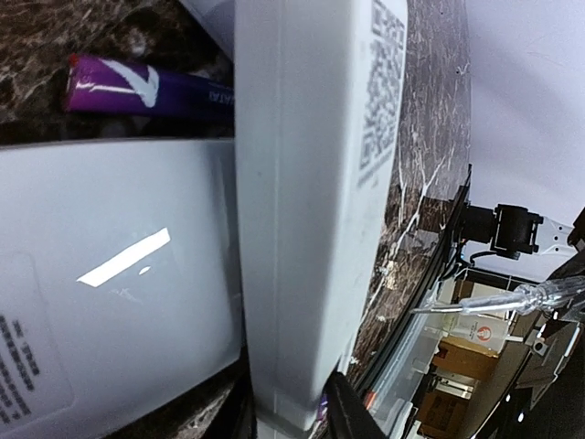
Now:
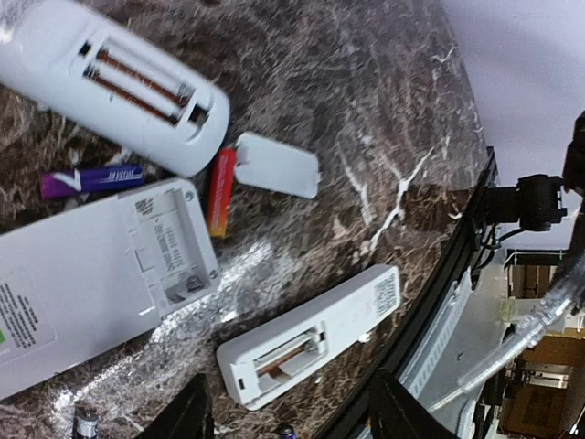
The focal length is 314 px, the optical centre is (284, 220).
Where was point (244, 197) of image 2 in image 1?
hidden
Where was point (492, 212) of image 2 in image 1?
[466, 228]
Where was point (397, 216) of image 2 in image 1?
[415, 220]
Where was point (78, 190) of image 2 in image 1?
[147, 106]
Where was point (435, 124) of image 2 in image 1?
[449, 134]
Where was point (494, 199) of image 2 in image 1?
[470, 217]
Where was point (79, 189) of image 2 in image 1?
[149, 105]
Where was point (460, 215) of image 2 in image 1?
[444, 226]
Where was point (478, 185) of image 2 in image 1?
[458, 199]
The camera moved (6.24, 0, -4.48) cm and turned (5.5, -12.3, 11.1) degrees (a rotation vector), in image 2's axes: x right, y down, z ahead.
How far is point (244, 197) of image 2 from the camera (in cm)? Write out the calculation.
Same point in image 1: hidden, so can't triangulate
Depth by eye: about 16.3 cm
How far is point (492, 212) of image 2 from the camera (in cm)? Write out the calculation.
Same point in image 1: (466, 228)
Lens distortion: too large to triangulate
Depth by eye: about 44.2 cm
